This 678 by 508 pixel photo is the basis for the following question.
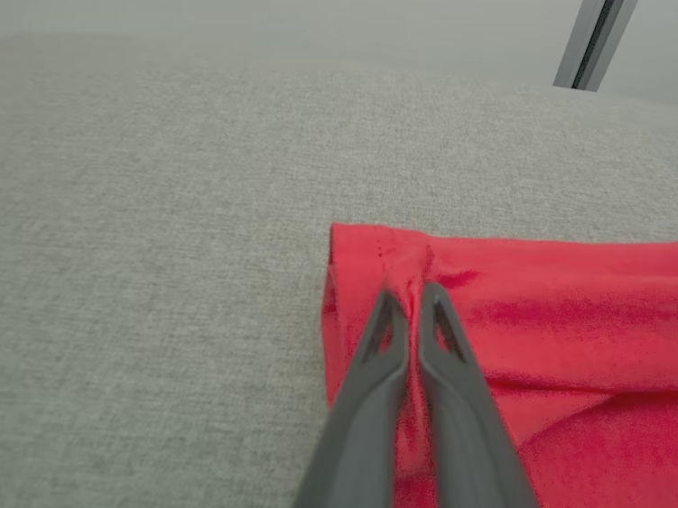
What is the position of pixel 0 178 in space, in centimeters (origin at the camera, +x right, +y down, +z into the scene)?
(-14.1, -3.2, 21.2)

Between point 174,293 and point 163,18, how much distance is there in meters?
0.587

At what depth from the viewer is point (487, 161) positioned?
0.220 meters

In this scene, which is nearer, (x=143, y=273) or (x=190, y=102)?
(x=143, y=273)

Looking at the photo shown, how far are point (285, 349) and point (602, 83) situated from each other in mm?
665

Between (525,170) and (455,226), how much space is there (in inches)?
2.57

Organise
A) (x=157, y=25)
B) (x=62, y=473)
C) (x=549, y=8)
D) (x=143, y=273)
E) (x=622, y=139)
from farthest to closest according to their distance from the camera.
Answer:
(x=157, y=25) > (x=549, y=8) > (x=622, y=139) > (x=143, y=273) > (x=62, y=473)

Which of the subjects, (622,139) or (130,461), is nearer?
(130,461)

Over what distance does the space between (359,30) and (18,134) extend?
458 mm

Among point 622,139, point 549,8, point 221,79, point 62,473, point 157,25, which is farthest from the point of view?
point 157,25

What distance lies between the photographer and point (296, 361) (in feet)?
0.458

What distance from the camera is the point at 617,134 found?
24.8cm

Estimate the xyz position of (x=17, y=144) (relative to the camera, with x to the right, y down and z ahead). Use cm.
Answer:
(-14.8, -5.1, 23.4)

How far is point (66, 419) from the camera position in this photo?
131mm

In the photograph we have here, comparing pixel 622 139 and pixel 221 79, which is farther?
pixel 221 79

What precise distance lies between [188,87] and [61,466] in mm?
221

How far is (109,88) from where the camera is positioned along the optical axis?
0.280m

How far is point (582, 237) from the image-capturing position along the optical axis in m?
0.175

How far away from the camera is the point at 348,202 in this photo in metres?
0.195

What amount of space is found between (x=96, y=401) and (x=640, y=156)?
27.4 centimetres

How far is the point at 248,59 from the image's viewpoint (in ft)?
1.052

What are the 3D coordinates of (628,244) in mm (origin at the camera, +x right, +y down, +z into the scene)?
(121, -4, 167)

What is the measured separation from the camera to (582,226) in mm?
181
